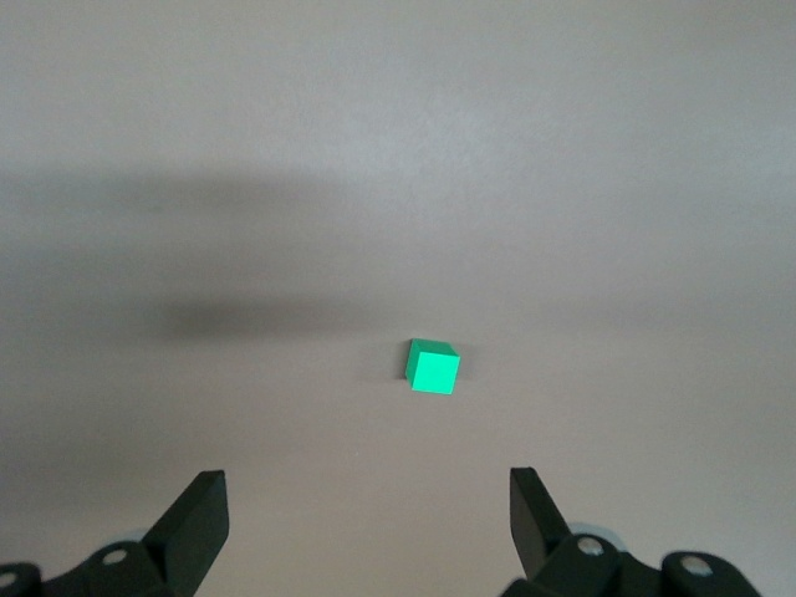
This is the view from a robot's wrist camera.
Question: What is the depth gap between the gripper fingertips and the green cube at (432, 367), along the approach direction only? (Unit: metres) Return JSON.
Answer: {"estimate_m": 0.234}

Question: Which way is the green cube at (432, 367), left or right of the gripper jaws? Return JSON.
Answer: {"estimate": "right"}

